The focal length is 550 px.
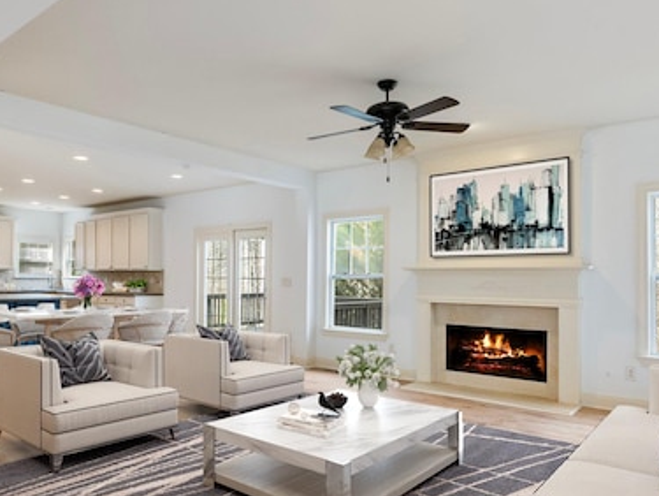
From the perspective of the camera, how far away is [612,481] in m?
2.27

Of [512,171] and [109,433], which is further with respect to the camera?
[512,171]

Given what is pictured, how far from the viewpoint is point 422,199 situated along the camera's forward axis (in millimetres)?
6450

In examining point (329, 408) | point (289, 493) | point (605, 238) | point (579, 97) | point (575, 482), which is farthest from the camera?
point (605, 238)

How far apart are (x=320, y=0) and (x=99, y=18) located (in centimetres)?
122

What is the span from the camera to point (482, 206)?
6060 millimetres

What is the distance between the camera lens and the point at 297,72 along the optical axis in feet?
12.8

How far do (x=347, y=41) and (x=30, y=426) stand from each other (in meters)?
3.13

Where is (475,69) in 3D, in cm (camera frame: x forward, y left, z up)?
(396, -97, 121)

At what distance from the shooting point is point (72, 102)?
4.36m

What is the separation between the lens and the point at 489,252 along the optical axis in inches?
237

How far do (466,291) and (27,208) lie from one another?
9140 mm

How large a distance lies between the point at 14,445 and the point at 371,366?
8.46ft

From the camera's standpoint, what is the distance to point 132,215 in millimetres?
9501

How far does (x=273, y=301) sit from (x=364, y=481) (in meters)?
4.94

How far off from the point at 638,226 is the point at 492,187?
1.33 meters

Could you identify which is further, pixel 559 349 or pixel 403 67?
pixel 559 349

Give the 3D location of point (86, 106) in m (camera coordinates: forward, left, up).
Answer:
(4.47, 2.05, 1.19)

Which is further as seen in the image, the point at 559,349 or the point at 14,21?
the point at 559,349

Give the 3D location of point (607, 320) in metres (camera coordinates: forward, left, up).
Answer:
(5.52, -2.57, -0.70)

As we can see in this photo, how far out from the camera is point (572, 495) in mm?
2125

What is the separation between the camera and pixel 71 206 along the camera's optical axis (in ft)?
35.3

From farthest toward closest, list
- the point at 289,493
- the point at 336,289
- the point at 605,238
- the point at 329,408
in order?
the point at 336,289
the point at 605,238
the point at 329,408
the point at 289,493
